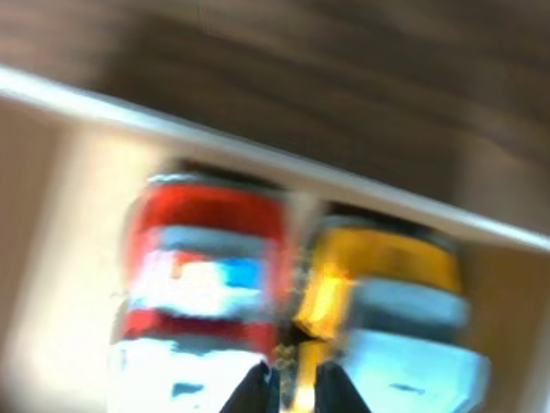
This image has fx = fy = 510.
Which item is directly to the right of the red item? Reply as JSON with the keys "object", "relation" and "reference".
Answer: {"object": "yellow and pale blue item", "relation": "right of", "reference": "red item"}
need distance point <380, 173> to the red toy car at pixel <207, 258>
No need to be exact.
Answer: ~0.11 metres
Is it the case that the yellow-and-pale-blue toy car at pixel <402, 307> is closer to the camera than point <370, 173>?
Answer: yep
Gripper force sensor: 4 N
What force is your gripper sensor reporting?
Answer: My gripper force sensor reports 4 N.
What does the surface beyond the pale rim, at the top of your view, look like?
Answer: Dark brown, like wood
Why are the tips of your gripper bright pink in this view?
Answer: They aren't pink; the gripper tips in view are dark, almost black.
